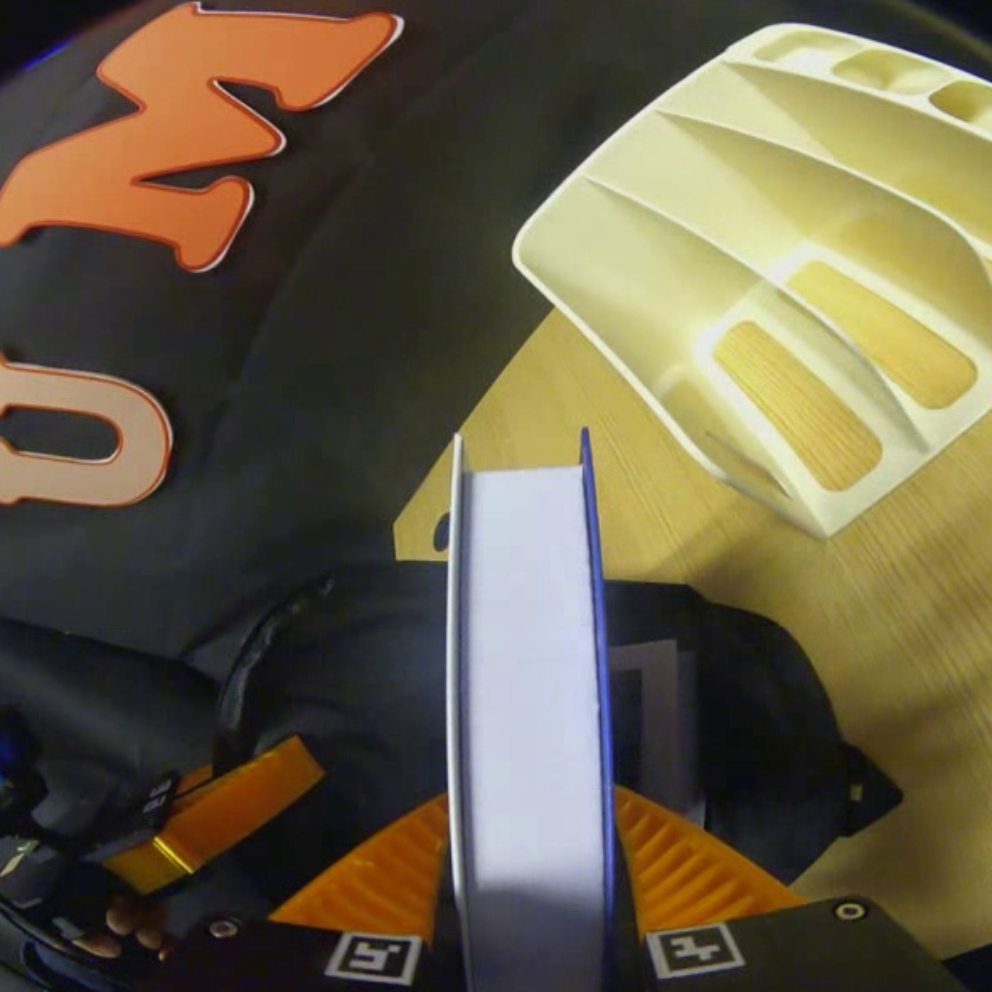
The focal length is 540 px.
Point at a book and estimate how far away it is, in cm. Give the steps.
Location: (528, 746)
Endpoints: (446, 749), (611, 742)
Apparent size = √((611 − 446)² + (749 − 742)²) = 165 px
Real size ≈ 3.5 cm
Depth = focal length × real size ÷ apparent size = 540 × 3.5 ÷ 165 = 11.5 cm
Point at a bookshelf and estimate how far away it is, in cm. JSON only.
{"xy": [832, 238], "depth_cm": 27.4}
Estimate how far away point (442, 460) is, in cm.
76.0
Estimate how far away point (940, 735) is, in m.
0.20
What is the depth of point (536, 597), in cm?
12.1
